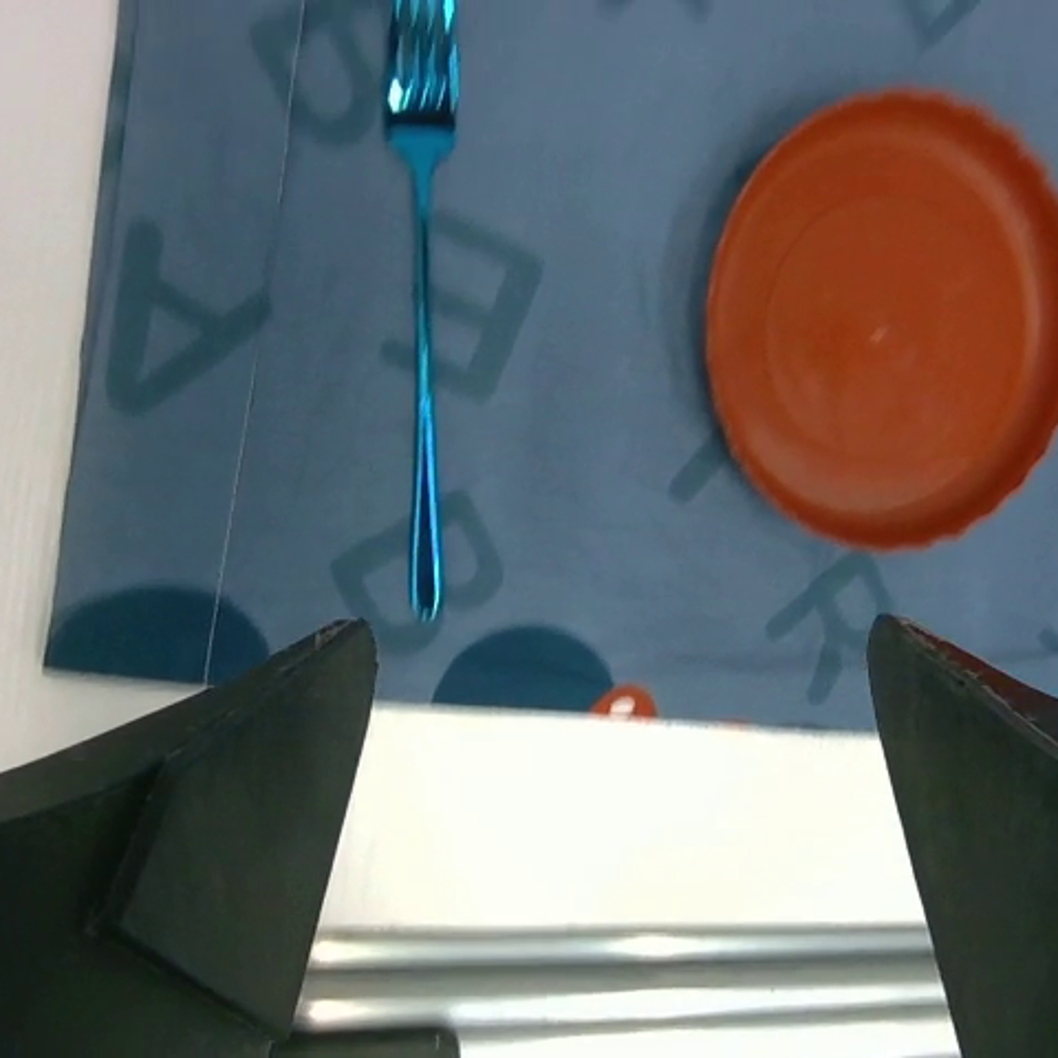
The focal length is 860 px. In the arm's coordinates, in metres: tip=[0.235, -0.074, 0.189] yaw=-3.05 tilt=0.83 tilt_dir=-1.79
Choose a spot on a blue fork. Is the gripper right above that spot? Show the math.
Blue fork: pixel (422, 331)
Where the gripper would land: (472, 543)
Error right in the picture ~ -0.016 m
Error up in the picture ~ 0.076 m
Picture right, in the arm's axes = (cos(yaw), sin(yaw)) = (cos(-3.05), sin(-3.05)) = (-0.996, -0.091)
Picture up, in the arm's axes = (-sin(yaw), cos(yaw)) = (0.091, -0.996)
Move = error right * picture right + error up * picture up = -0.016 * (-0.996, -0.091) + 0.076 * (0.091, -0.996) = (0.023, -0.074) m
Goal = tip + move = (0.235, -0.074) + (0.023, -0.074) = (0.258, -0.148) m
Length of the move = sqrt(0.023**2 + (-0.074)**2) = 0.077 m
Lined up (within 0.02 m)? 0.077 >= 0.02, so no
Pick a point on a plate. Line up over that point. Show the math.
Plate: pixel (893, 316)
Where the gripper would land: (472, 543)
Error right in the picture ~ 0.172 m
Error up in the picture ~ 0.089 m
Picture right, in the arm's axes = (cos(yaw), sin(yaw)) = (cos(-3.05), sin(-3.05)) = (-0.996, -0.091)
Picture up, in the arm's axes = (-sin(yaw), cos(yaw)) = (0.091, -0.996)
Move = error right * picture right + error up * picture up = 0.172 * (-0.996, -0.091) + 0.089 * (0.091, -0.996) = (-0.163, -0.104) m
Goal = tip + move = (0.235, -0.074) + (-0.163, -0.104) = (0.072, -0.178) m
Length of the move = sqrt((-0.163)**2 + (-0.104)**2) = 0.193 m
Lined up before moving (within 0.02 m)? 0.193 >= 0.02, so no
